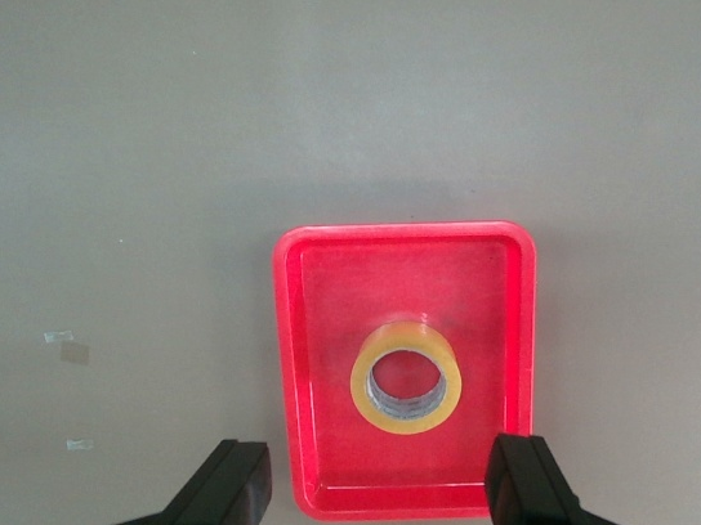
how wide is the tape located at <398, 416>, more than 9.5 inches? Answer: No
